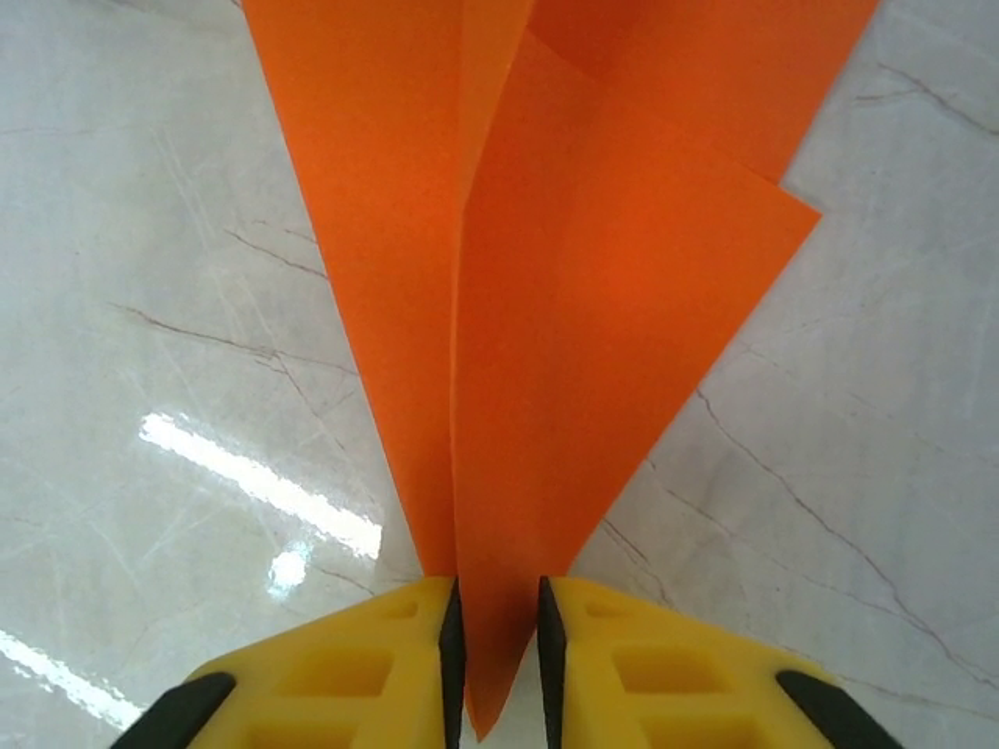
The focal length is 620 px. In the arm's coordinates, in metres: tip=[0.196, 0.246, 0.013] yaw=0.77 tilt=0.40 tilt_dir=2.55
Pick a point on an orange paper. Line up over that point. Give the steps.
Orange paper: pixel (550, 219)
Spot straight below the gripper: (502, 604)
Error right in the picture ≈ 0.008 m
Error up in the picture ≈ 0.058 m
Picture right, in the arm's axes = (cos(yaw), sin(yaw)) = (cos(0.77), sin(0.77)) = (0.718, 0.696)
Picture up, in the arm's axes = (-sin(yaw), cos(yaw)) = (-0.696, 0.718)
Move = error right * picture right + error up * picture up = 0.008 * (0.718, 0.696) + 0.058 * (-0.696, 0.718) = (-0.035, 0.047) m
Goal = tip + move = (0.196, 0.246) + (-0.035, 0.047) = (0.161, 0.293) m
Distance to move = sqrt((-0.035)^2 + 0.047^2) = 0.059 m
Lined up to begin with (within 0.02 m)? 0.059 >= 0.02, so no
